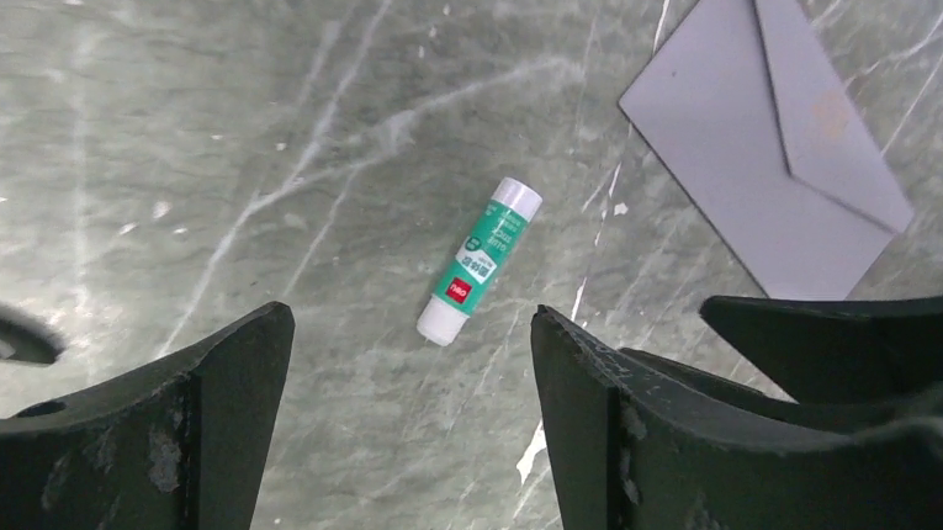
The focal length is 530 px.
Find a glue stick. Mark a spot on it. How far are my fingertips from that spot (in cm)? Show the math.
Where the fingertips would meet: at (409, 313), depth ≈ 14.9 cm
Glue stick: at (480, 260), depth ≈ 22.3 cm
Forward = object depth − fingertip depth = 22.3 − 14.9 = 7.4 cm
Right of the fingertips ≈ 2.6 cm
Down from the fingertips ≈ -1.3 cm
Total distance = √(forward² + right² + down²) = √(7.4² + 2.6² + (-1.3)²) = 8.0 cm
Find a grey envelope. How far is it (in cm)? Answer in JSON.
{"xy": [761, 149], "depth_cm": 28.6}
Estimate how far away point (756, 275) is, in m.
0.308
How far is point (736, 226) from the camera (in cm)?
29.3
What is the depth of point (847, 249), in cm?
33.0
